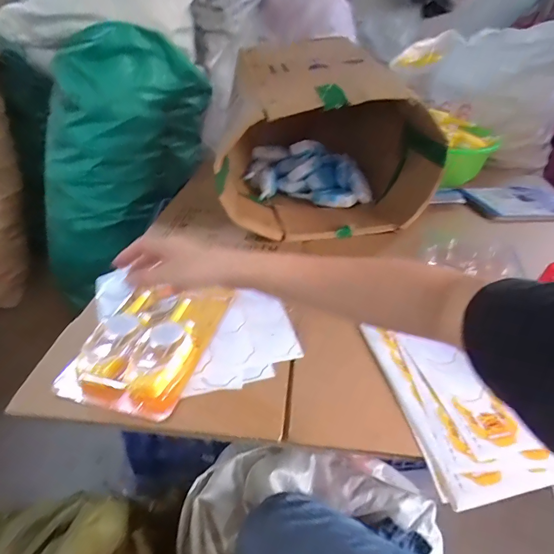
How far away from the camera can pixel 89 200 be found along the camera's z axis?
0.942m

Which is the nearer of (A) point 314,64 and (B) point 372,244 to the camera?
(A) point 314,64

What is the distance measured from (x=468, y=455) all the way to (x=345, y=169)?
743mm

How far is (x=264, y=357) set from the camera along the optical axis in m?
0.529

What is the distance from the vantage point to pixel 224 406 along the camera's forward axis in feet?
1.547

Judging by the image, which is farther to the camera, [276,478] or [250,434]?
[276,478]

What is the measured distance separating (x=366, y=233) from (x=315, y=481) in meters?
0.482

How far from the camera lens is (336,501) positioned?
589 mm

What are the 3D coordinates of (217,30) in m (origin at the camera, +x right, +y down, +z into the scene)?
(-0.179, -0.744, 1.141)

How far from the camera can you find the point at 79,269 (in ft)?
3.361

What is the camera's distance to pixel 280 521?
48.2cm

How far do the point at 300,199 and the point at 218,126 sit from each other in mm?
416

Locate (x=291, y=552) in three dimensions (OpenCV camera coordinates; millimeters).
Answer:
(17, 324, 446)

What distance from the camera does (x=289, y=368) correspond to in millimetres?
518

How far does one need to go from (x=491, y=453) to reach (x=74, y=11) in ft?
3.572

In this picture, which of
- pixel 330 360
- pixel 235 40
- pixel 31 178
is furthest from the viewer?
pixel 31 178

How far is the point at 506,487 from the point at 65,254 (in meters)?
1.058

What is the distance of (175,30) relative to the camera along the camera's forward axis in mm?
891

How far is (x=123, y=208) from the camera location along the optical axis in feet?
3.158

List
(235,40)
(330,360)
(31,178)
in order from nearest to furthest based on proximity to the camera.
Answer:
(330,360) < (235,40) < (31,178)

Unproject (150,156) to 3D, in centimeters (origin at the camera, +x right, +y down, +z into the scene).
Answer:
(-31.7, -30.2, 95.1)

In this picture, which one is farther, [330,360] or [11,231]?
[11,231]

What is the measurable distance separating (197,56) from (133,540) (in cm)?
108.8
